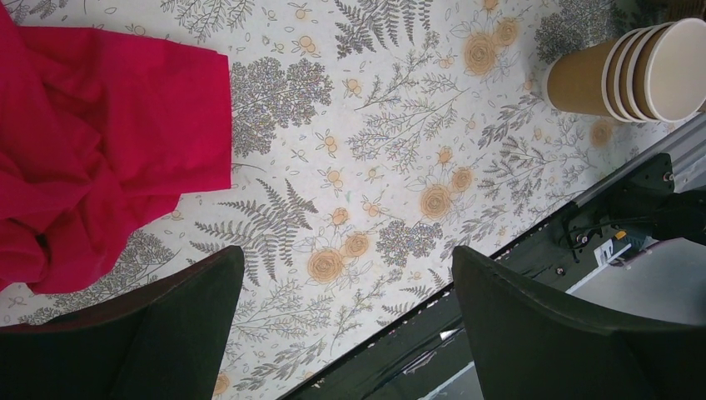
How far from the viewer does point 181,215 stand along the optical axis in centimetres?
33.7

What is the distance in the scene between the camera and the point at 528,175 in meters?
0.456

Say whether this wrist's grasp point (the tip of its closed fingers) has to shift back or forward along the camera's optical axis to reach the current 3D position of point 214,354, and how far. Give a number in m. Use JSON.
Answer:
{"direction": "back", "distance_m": 0.032}

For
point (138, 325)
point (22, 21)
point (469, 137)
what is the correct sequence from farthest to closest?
point (469, 137)
point (22, 21)
point (138, 325)

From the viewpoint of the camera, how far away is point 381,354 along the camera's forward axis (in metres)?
0.445

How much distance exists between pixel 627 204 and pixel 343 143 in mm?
399

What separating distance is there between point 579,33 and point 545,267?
0.304 meters

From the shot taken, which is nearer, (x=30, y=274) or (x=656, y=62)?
(x=30, y=274)

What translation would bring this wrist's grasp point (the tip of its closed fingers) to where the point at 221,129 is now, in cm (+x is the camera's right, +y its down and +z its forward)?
(-11.8, -8.6, 17.4)

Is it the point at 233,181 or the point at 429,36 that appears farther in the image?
the point at 429,36

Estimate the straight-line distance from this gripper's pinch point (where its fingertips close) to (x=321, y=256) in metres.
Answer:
0.247

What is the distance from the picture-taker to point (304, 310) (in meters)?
0.399

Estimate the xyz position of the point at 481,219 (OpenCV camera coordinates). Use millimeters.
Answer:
(159, 20, 448)

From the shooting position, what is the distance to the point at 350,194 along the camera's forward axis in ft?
1.266

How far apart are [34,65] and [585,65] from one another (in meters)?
0.493

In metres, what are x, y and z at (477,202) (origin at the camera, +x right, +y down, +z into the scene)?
(0.151, -0.001, 0.440)

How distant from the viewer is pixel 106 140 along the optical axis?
288 millimetres

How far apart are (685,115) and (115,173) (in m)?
0.520

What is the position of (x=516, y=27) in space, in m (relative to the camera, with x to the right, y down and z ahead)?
(0.184, -0.200, 0.404)

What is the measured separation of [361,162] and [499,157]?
0.178 meters

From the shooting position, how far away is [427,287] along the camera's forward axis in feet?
1.459

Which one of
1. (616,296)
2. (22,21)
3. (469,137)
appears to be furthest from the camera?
(616,296)

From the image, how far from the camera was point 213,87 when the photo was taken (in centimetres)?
31.1

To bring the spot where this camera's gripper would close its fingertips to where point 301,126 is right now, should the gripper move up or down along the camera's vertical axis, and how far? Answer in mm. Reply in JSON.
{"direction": "up", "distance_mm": 95}

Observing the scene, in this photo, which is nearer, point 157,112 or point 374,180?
point 157,112

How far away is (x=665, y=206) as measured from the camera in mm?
433

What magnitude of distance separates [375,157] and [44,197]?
27.7cm
